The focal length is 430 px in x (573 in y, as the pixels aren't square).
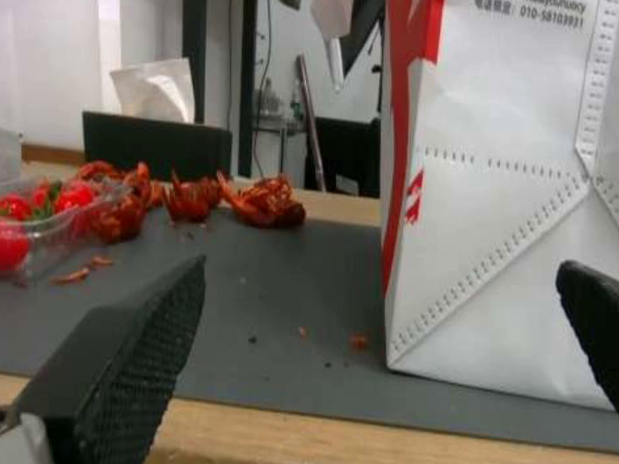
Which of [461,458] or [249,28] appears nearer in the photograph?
[461,458]

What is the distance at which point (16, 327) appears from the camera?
0.271m

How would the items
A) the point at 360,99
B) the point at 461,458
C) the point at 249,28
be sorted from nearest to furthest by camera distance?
the point at 461,458 → the point at 249,28 → the point at 360,99

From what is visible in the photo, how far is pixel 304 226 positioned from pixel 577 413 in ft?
1.194

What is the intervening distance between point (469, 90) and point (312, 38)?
251.2cm

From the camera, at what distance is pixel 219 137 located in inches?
29.51

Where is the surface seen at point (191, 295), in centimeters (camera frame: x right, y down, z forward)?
(-3.0, 1.2, 11.2)

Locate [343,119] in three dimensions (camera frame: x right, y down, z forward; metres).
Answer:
(0.218, -0.534, 2.676)

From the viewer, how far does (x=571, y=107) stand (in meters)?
0.215

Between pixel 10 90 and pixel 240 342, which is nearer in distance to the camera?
pixel 240 342

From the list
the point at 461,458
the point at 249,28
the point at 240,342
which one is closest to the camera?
the point at 461,458

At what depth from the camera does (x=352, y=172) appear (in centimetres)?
268.9

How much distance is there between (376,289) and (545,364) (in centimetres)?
15.9

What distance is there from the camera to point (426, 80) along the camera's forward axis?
0.722ft

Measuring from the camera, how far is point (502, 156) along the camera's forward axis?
0.726 feet

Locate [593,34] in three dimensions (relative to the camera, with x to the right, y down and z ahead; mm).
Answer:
(148, -78, 210)

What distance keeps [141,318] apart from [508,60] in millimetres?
205

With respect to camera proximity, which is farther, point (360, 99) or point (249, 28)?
point (360, 99)

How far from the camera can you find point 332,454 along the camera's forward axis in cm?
18.8

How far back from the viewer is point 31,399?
74 mm

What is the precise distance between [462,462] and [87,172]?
1.683 feet

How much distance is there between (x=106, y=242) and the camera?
41.7 cm

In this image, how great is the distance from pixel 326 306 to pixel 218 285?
0.091 m
